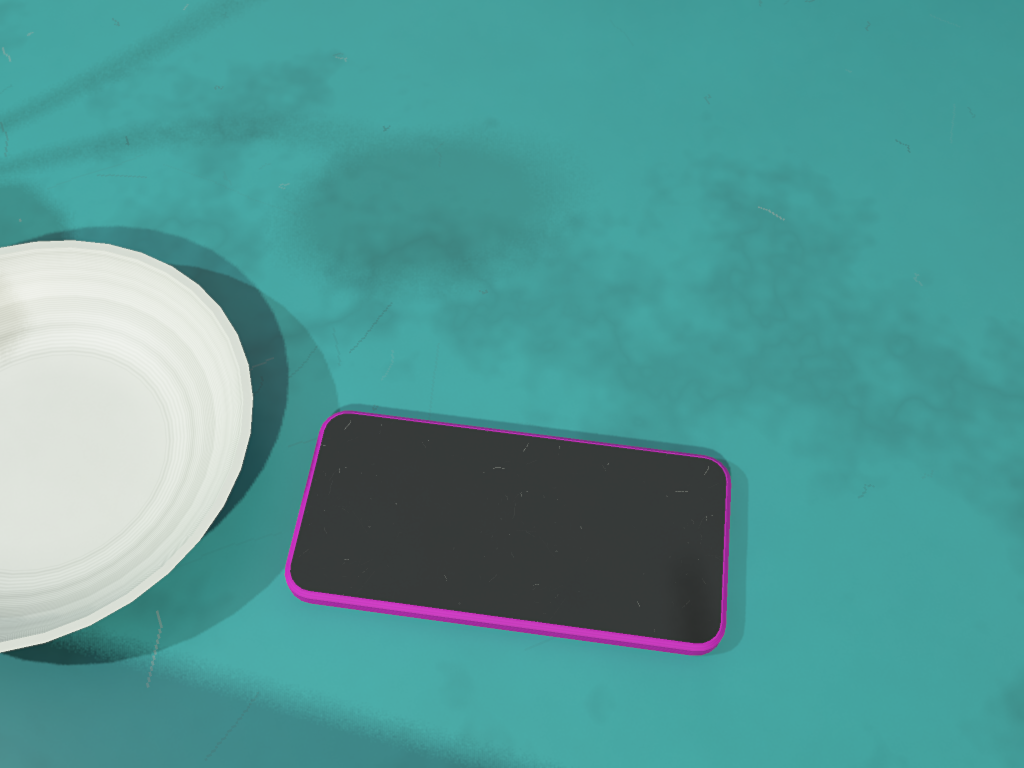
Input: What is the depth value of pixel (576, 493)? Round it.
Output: 36cm.
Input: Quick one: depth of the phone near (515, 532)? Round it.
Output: 35cm.
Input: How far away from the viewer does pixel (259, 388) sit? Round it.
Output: 39cm.
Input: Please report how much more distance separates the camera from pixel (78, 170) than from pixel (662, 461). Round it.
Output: 7cm.
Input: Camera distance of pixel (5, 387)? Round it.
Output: 38cm.
